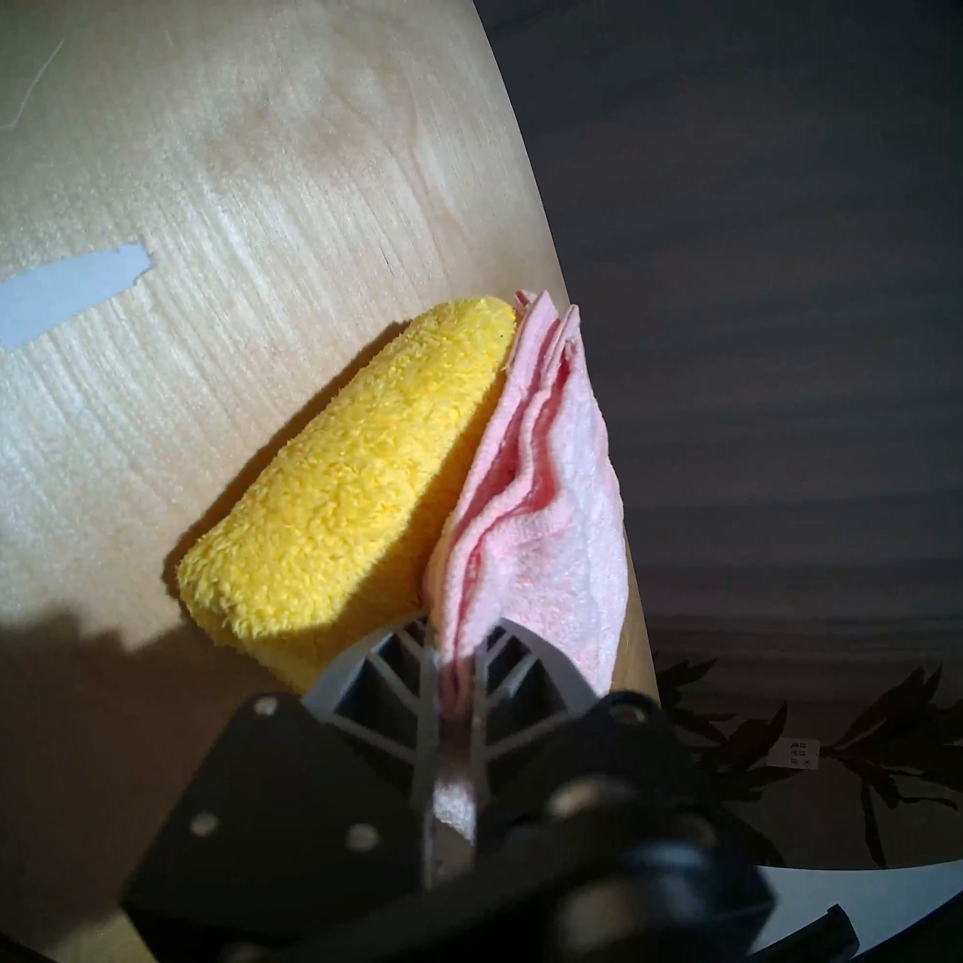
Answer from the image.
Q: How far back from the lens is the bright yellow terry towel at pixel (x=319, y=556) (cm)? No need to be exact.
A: 11 cm.
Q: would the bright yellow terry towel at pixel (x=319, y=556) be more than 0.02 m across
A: Yes.
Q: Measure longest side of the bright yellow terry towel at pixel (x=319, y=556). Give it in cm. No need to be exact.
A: 12 cm.
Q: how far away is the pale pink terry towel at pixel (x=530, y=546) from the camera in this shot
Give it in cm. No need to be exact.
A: 13 cm.
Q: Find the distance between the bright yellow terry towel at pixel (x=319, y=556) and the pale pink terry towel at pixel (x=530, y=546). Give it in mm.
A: 58 mm.
